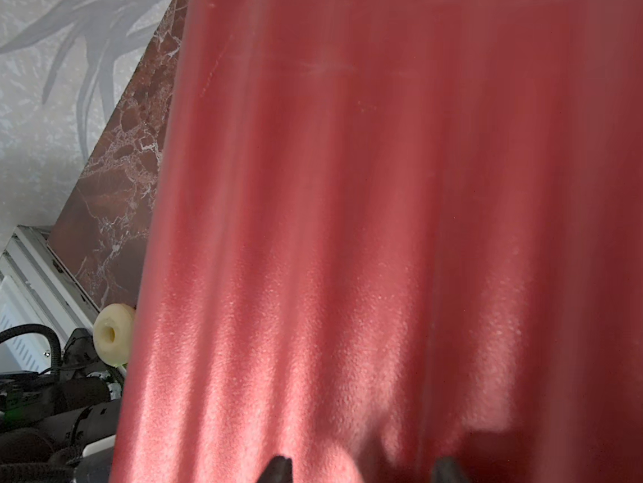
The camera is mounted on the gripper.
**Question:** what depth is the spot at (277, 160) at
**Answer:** 13.0 cm

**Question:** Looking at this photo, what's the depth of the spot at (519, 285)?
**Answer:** 9.6 cm

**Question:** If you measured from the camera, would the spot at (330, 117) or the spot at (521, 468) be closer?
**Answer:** the spot at (521, 468)

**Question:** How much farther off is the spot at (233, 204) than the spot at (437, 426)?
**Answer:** 3.5 cm

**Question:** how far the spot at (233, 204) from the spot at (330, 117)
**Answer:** 4.3 cm

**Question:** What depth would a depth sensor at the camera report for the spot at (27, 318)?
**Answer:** 59.2 cm

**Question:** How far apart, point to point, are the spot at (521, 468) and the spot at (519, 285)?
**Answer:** 4.4 cm

